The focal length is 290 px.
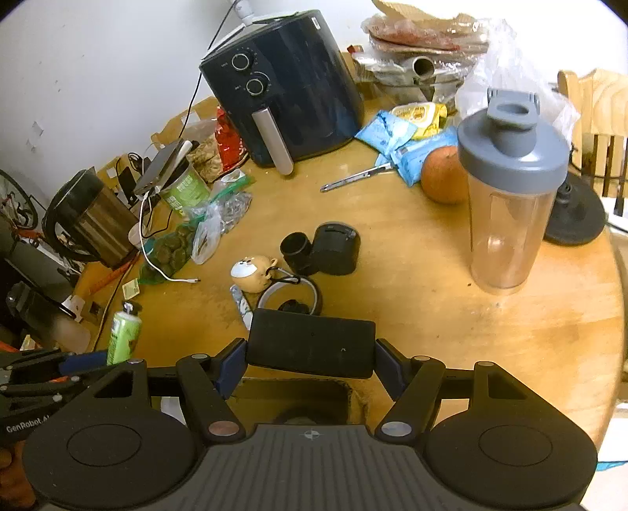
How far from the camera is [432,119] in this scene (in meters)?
0.428

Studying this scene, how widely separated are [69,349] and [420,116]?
89.4 cm

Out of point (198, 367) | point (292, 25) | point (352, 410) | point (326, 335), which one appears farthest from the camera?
point (292, 25)

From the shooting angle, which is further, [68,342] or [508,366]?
[68,342]

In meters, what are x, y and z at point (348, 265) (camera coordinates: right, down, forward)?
(0.044, -0.010, 0.345)

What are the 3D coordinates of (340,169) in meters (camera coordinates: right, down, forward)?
(0.053, -0.191, 0.512)

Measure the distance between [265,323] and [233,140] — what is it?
2.086 ft

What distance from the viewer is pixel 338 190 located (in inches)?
18.77

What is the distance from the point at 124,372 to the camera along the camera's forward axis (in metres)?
0.075

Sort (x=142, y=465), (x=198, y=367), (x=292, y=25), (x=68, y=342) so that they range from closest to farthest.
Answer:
1. (x=142, y=465)
2. (x=198, y=367)
3. (x=292, y=25)
4. (x=68, y=342)

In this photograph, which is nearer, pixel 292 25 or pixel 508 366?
pixel 508 366

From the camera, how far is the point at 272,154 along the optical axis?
491 millimetres

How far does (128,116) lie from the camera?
0.890 m

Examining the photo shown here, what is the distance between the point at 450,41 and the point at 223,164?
59.7cm

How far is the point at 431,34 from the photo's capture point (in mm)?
309

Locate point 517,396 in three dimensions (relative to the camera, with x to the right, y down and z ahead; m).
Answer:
(0.057, 0.034, 0.062)

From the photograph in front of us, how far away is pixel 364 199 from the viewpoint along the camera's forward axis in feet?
1.443

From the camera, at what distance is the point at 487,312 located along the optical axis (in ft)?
0.878

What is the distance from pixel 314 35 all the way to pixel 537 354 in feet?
1.859

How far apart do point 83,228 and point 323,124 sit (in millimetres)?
611

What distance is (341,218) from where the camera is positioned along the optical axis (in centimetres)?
43.5

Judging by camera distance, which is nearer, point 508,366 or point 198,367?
point 198,367

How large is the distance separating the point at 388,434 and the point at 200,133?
98.5 centimetres
